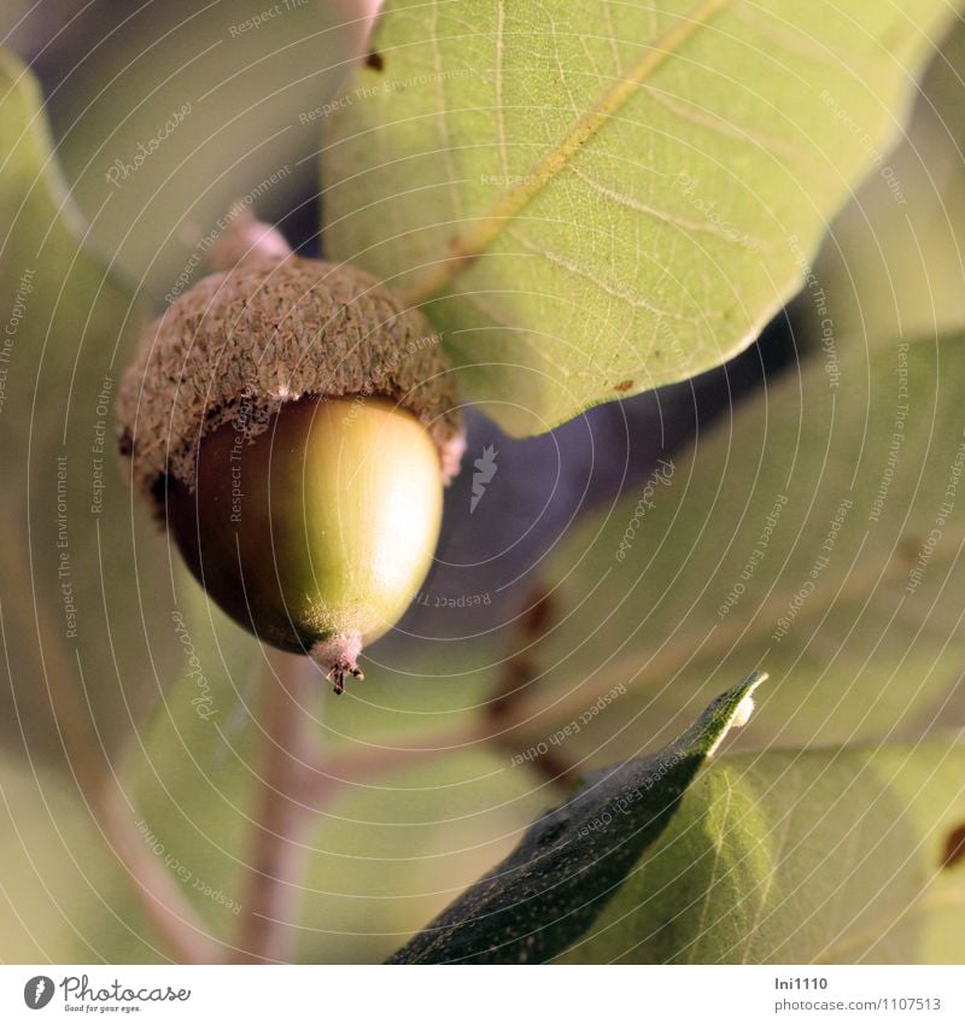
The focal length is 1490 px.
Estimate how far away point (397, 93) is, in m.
0.072
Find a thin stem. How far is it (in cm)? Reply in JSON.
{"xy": [124, 829], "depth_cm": 8.1}
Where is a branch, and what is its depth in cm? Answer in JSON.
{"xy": [280, 812], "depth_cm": 8.2}
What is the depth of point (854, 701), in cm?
8.1
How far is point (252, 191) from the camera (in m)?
0.079
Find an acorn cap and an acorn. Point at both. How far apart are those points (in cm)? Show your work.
Acorn cap: pixel (276, 363), depth ≈ 6.9 cm
Acorn: pixel (294, 444), depth ≈ 6.8 cm
Offset across the image ≈ 0.4 cm
Depth offset = 6.9 − 6.8 = 0.1 cm
Distance = √(offset across the image² + depth offset²) = √(0.4² + 0.1²) = 0.4 cm
